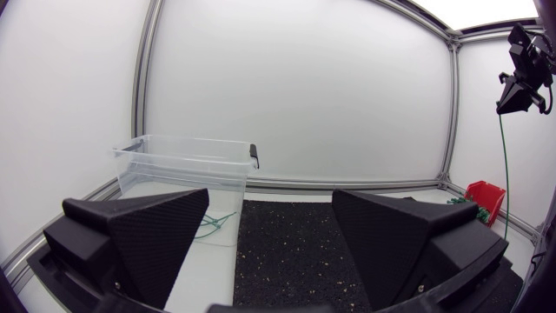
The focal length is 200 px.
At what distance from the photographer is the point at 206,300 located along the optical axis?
0.20 metres

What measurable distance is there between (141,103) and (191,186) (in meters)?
0.42

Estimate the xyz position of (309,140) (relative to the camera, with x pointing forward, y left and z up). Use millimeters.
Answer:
(640, -132, 4)

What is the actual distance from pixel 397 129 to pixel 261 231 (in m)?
0.64

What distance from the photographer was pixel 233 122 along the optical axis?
24.03 inches

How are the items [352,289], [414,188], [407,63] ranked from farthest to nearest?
1. [414,188]
2. [407,63]
3. [352,289]

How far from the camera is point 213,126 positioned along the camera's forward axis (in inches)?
23.91

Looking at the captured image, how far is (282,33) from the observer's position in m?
0.57

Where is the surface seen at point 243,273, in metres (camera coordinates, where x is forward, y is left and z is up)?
(0.254, 0.040, -0.203)

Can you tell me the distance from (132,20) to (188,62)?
0.25 meters

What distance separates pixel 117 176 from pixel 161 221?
34.0 centimetres

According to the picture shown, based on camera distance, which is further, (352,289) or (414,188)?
(414,188)

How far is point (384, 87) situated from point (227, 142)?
0.59 m

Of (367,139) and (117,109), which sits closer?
(117,109)

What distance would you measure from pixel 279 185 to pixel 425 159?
69.8 cm

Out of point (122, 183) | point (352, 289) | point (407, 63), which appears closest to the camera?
point (352, 289)

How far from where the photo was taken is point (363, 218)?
7.0cm

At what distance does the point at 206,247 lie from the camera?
317 millimetres

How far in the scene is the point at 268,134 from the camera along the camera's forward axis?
2.055 ft

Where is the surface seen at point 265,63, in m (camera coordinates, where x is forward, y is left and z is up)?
(0.586, 0.014, 0.244)

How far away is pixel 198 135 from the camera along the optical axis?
60.8 cm

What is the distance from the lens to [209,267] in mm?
268
